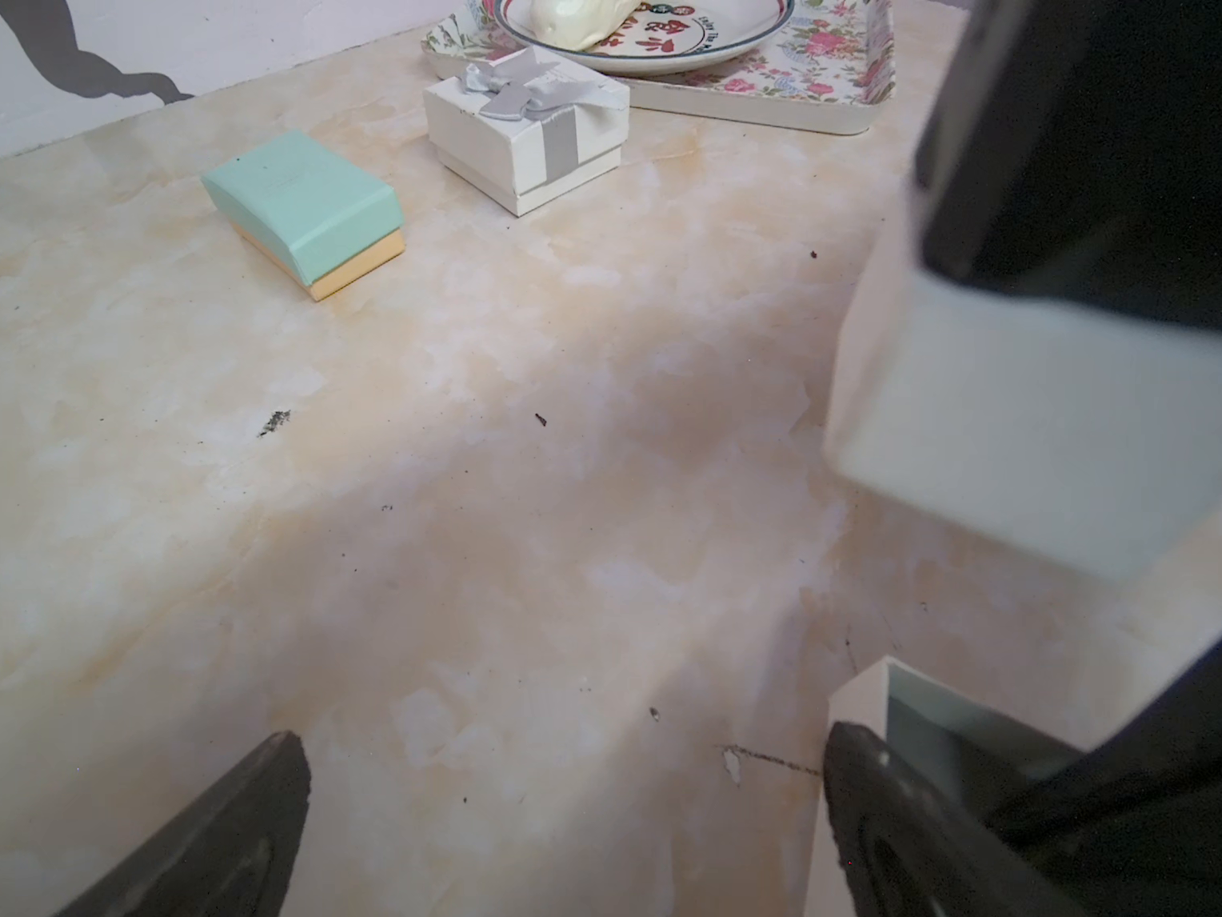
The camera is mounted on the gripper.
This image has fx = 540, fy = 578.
Teleop here, how wide is the white ribboned box at (529, 158) so I can set the jaws?
9.6 centimeters

